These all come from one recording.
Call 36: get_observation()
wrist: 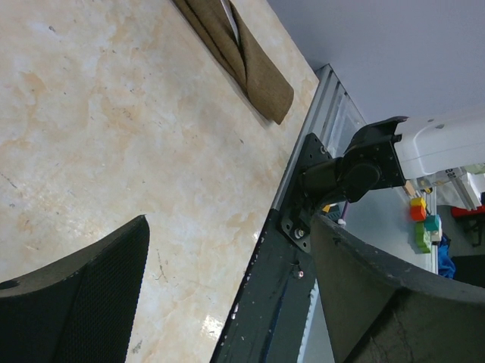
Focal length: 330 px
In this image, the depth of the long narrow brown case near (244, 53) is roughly 17.1in.
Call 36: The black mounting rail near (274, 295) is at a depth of 15.6in.
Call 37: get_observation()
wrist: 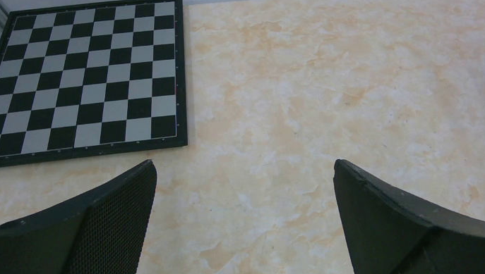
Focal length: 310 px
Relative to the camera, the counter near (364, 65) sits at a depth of 20.0in.
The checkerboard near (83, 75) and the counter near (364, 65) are 18.1in apart.
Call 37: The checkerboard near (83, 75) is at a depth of 18.9in.
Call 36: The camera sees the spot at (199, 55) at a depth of 16.0in.
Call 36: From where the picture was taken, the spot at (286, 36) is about 23.0in away.
